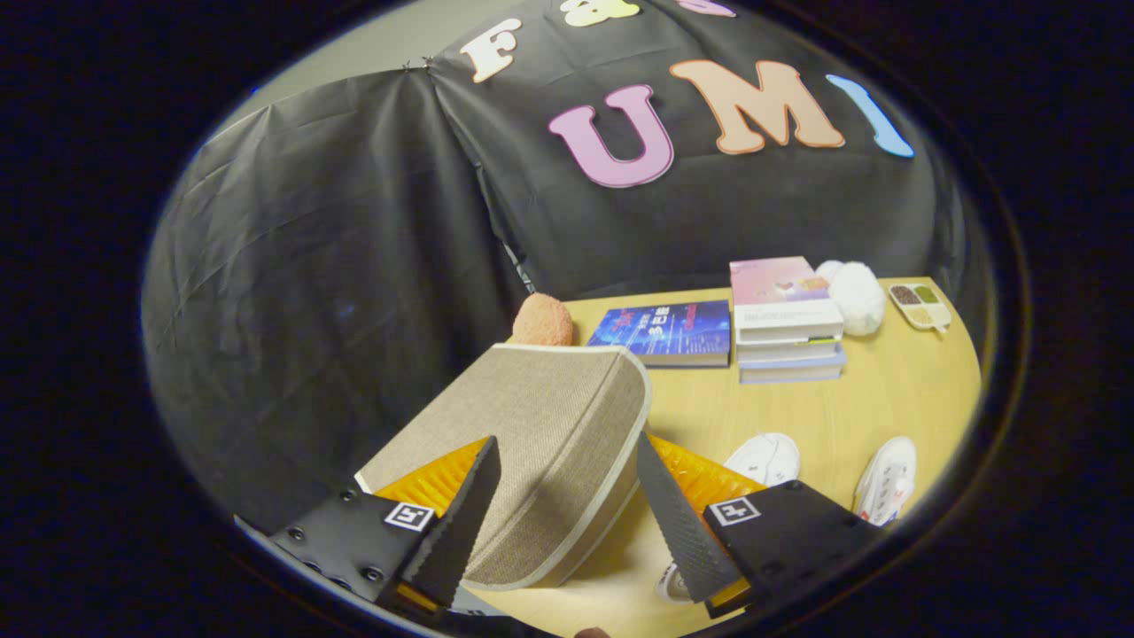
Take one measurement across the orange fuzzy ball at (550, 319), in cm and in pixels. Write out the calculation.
True size ≈ 11.9 cm
Edge pixels: (516, 319), (570, 319)
Size in pixels = 570 − 516 = 54 px
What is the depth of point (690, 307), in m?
0.536
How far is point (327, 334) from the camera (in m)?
0.510
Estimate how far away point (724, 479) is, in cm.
8.9
